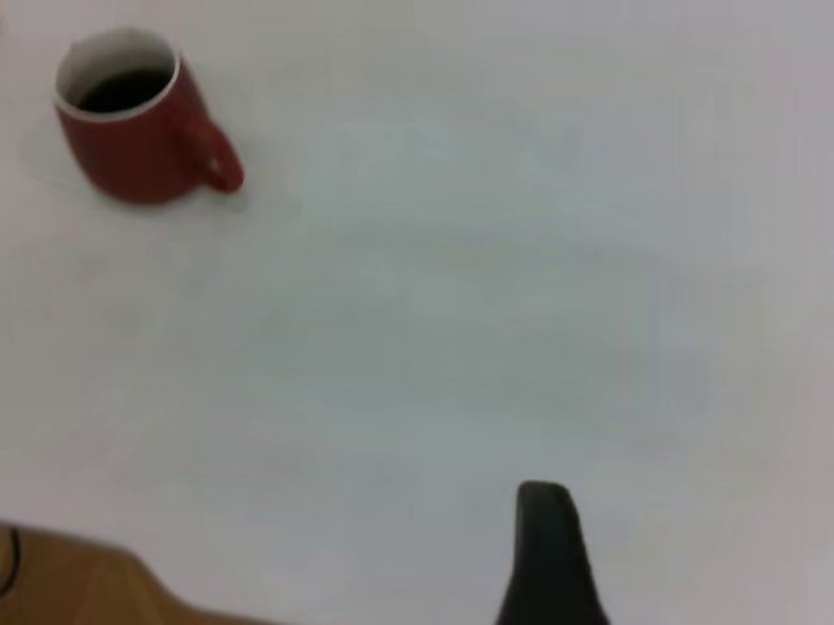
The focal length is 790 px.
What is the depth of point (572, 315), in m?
0.540
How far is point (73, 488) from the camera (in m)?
0.478
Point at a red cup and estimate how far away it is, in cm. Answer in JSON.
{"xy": [146, 152], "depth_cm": 52.5}
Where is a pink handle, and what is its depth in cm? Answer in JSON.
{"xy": [222, 169], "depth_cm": 54.0}
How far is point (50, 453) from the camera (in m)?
0.488
